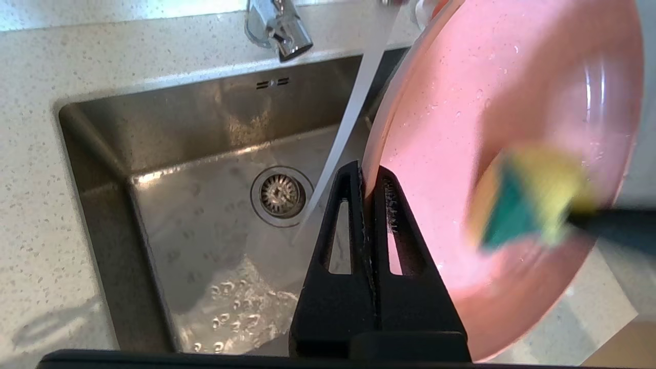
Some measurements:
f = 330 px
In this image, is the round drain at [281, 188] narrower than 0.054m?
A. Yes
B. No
B.
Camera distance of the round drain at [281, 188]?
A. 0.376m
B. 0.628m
B.
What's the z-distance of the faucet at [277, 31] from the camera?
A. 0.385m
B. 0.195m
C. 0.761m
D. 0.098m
A.
